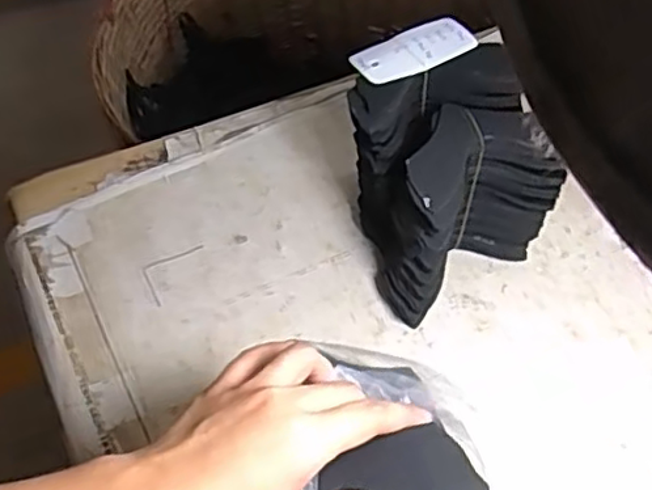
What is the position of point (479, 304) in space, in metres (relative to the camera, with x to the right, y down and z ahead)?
(0.140, 0.054, 0.685)

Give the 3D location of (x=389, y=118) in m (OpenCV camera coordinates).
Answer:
(0.050, -0.099, 0.589)

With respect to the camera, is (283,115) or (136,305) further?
(283,115)

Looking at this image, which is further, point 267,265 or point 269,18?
point 269,18

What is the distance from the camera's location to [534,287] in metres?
0.70

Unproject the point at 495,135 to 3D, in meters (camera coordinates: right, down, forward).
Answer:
(0.137, -0.088, 0.600)

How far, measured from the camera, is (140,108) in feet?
4.62

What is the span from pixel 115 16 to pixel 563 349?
1.01m

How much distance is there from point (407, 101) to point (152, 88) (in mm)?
935

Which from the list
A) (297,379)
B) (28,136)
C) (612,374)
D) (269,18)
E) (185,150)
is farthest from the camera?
(28,136)

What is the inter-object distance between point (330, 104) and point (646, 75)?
70.7cm

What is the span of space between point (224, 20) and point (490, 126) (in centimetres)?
118.7

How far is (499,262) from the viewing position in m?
0.71

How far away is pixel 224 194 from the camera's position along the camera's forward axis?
0.76m

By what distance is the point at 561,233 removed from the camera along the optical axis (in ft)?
2.38

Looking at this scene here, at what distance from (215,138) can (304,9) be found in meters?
1.00

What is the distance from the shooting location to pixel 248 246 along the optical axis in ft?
2.36

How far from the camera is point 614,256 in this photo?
708 mm

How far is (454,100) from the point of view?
0.63 meters

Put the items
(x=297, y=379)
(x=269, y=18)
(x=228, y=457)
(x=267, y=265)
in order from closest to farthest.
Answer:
(x=228, y=457)
(x=297, y=379)
(x=267, y=265)
(x=269, y=18)

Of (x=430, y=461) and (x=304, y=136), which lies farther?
(x=304, y=136)

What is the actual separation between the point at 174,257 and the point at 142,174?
10.5cm

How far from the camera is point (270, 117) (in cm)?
81.2
